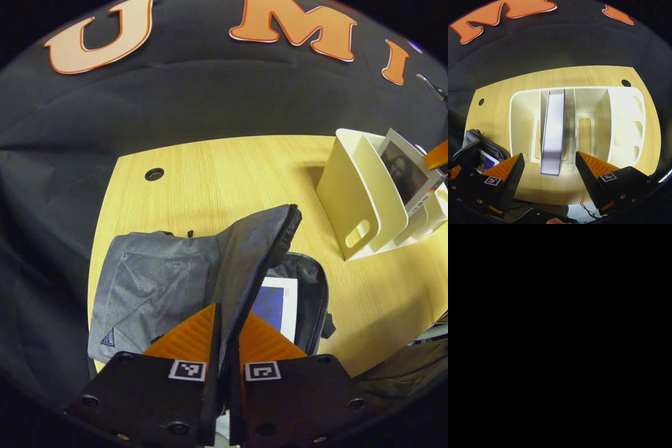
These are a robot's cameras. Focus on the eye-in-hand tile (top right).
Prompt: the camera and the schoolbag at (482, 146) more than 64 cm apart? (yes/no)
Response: no

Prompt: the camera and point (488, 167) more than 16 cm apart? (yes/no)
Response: yes

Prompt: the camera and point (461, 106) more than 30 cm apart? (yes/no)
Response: yes

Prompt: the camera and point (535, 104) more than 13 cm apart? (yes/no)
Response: yes

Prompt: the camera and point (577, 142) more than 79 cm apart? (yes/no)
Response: no

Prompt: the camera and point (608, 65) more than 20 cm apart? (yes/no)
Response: yes

